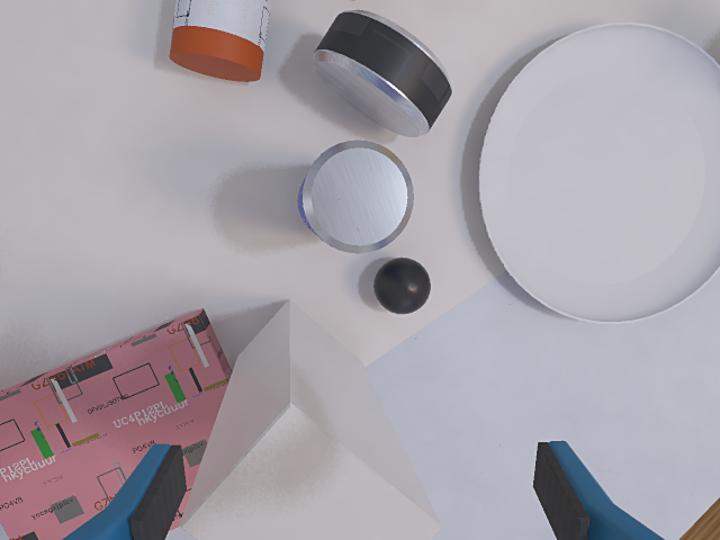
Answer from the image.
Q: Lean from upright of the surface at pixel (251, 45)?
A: 38 deg
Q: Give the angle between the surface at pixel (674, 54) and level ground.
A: 33 deg
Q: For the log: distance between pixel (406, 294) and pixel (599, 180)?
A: 17.6 cm
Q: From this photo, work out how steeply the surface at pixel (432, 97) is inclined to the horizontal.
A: 46 deg
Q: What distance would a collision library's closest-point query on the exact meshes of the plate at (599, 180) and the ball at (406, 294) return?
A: 5.1 cm
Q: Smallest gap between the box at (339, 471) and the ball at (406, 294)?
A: 4.1 cm
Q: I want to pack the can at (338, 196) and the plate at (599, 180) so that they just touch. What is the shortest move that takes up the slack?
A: 7.3 cm
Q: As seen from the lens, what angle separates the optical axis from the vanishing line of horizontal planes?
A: 80 deg
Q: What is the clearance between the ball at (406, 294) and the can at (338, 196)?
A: 2.7 cm
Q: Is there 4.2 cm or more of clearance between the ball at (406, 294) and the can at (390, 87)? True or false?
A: true
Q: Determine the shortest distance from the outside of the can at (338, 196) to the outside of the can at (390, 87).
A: 3.4 cm
